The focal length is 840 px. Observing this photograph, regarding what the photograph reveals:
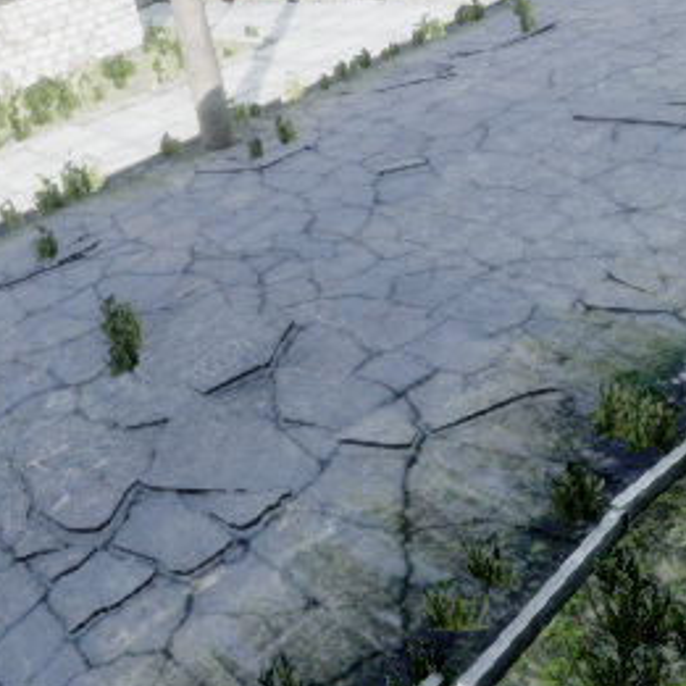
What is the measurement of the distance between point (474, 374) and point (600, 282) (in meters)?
1.54

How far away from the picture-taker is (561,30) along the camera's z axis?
14157 mm

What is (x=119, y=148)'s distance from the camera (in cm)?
1299

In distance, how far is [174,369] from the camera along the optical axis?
23.6 feet

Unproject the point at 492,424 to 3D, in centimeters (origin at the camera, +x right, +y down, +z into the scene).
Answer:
(100, 55, 606)

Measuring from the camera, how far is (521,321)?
7.09 m

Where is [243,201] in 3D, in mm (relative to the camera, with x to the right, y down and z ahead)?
(-1277, -1778, 10255)

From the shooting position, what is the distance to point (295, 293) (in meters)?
8.08

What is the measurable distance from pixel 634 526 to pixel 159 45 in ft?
53.2

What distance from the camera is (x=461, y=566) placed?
5051 mm

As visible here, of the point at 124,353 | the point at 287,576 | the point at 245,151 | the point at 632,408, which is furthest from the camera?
the point at 245,151

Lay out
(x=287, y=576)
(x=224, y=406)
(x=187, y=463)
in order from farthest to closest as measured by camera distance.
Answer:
(x=224, y=406), (x=187, y=463), (x=287, y=576)

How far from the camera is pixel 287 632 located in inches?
189

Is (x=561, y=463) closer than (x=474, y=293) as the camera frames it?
Yes

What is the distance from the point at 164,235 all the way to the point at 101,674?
6.01 m

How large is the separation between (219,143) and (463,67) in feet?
13.8

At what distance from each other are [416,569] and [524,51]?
1059 centimetres

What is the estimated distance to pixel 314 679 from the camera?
4538mm

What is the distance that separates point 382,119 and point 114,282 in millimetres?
4965

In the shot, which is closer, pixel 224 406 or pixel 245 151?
pixel 224 406

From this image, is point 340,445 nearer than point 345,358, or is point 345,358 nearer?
point 340,445

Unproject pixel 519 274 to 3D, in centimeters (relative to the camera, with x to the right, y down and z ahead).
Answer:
(152, -63, 773)

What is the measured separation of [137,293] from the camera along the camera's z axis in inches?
339
